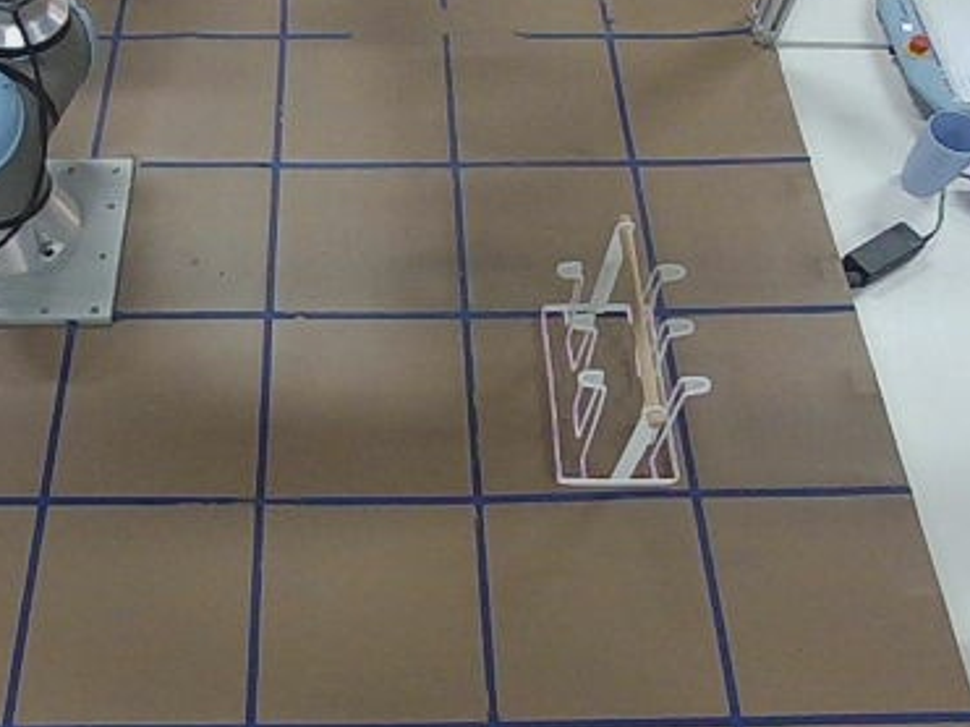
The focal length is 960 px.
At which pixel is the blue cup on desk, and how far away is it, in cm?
(953, 139), 131.1 cm
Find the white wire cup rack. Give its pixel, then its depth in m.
(613, 406), 1.114 m
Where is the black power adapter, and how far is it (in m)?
(869, 260), 1.285 m
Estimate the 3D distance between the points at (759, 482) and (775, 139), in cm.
51.6
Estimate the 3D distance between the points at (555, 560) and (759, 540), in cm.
22.0
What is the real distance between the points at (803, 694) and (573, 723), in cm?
23.1
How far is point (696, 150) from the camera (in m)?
1.307
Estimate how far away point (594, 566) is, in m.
1.025
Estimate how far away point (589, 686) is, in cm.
96.3
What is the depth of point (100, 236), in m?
1.224
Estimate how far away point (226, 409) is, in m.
1.119
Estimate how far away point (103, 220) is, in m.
1.242
